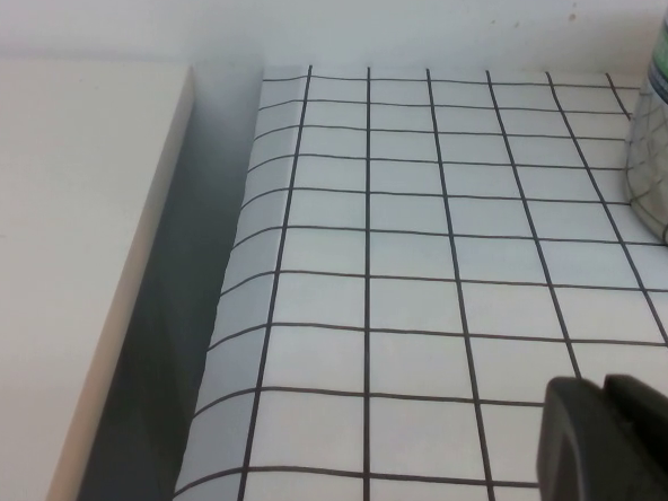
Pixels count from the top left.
The white block located at 66,267 is how far from the camera?
1) 27.8 inches
2) 93.2 inches
3) 50.9 inches
4) 15.2 inches
4
Of the spot at pixel 143,214 and the spot at pixel 63,290, which is a longer way from the camera?
1) the spot at pixel 63,290
2) the spot at pixel 143,214
2
What is the direct line distance between the spot at pixel 150,52 and the white block located at 66,267?
1) 14.3 inches
2) 10.2 inches
2
